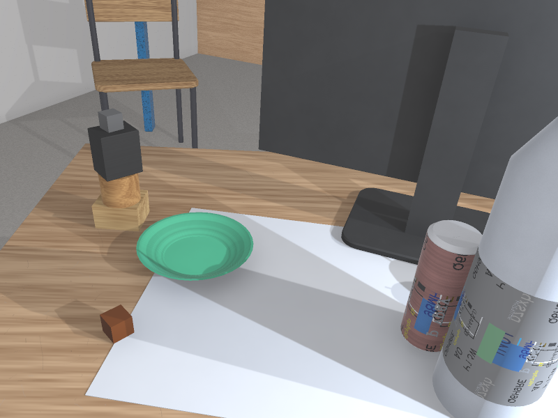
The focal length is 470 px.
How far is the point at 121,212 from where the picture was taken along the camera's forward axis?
2.020 feet

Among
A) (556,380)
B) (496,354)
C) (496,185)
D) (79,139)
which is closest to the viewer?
(496,354)

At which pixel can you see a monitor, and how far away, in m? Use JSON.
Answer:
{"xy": [409, 101], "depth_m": 0.587}

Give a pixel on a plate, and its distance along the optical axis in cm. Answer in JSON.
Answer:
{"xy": [194, 246], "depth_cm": 60.3}

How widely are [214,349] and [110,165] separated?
0.266 m

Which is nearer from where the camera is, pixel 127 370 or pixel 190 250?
pixel 127 370

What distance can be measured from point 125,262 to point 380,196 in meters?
0.394

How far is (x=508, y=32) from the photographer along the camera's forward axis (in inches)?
20.27

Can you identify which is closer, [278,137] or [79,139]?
[278,137]

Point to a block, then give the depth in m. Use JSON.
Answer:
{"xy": [121, 215], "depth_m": 0.618}

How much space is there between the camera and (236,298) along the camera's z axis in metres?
0.531

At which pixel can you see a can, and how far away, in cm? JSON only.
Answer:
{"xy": [439, 283], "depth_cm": 43.2}

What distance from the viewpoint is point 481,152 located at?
0.587 m

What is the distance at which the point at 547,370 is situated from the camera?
36.4 centimetres

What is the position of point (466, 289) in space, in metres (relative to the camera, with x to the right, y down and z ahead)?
(0.155, 0.067, 0.384)

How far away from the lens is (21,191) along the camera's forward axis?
6.757 feet

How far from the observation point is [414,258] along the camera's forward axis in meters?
0.602

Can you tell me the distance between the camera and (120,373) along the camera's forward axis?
435 millimetres

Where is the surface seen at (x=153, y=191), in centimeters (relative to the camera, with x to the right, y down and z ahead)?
(-19.4, -2.7, 72.2)

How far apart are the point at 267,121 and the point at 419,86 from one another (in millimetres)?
214

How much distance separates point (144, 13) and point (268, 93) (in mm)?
1850
